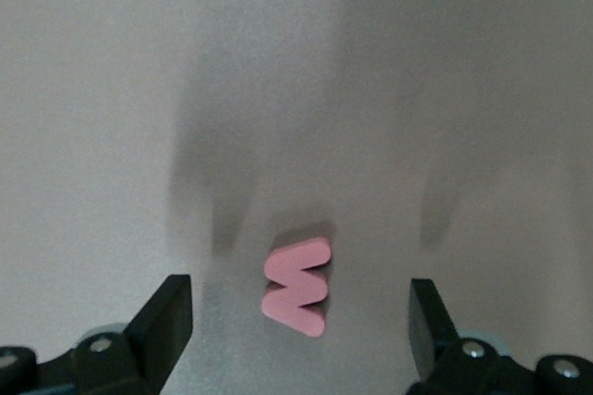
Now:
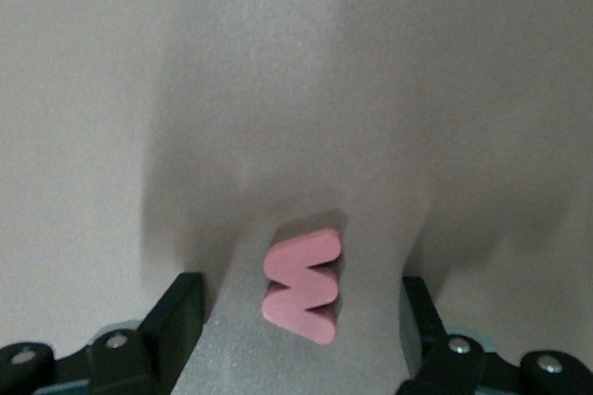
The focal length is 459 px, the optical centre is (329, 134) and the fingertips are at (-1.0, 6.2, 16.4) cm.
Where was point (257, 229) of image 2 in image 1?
[258, 236]
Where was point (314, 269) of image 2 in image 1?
[307, 271]
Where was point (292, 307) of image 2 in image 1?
[288, 304]
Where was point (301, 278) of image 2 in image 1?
[296, 279]
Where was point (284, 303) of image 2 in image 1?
[281, 301]
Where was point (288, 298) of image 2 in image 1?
[284, 297]
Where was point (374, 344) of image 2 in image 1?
[357, 338]
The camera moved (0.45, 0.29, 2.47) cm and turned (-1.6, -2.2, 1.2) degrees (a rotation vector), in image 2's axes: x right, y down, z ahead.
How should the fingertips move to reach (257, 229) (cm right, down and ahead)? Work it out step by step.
Match in image 1: (258, 236)
Lens distortion: small
With the camera's turn undone = (258, 236) rotated by (1.6, 2.2, -1.2) degrees = (278, 223)
Disparity in x = 278 - 257 = 21 px
Pixels from centre = 278 - 329 = -51 px
Depth = (focal length * move right - pixels from centre * move ahead) / disparity = (459 * 0.45 - (-51) * 2.47) / 21 = (206.55 - (-125.97)) / 21 = 332.52 / 21 = 15.8 cm
Right of the camera = (x - centre x) * depth / focal length = (257 - 329) * 15.8 / 459 = -2.5 cm
Down from the camera = (y - centre y) * depth / focal length = (229 - 134) * 15.8 / 459 = 3.3 cm
Offset = (right, down, depth) - fingertips = (-2.5, 3.3, 15.8) - (-1.0, 6.2, 16.4) = (-1.5, -2.9, -0.6) cm
Between the fingers? no
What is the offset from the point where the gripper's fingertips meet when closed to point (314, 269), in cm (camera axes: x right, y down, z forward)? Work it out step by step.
Match in image 1: (307, 271)
Lens distortion: small, but the point shifts too little to triangulate reliably
Depth by eye: about 14.5 cm
Right of the camera = (x - centre x) * depth / focal length = (314 - 329) * 14.5 / 459 = -0.5 cm
Down from the camera = (y - centre y) * depth / focal length = (269 - 134) * 14.5 / 459 = 4.3 cm
Offset = (right, down, depth) - fingertips = (-0.5, 4.3, 14.5) - (-1.0, 6.2, 16.4) = (0.5, -1.9, -1.9) cm
Between the fingers? no
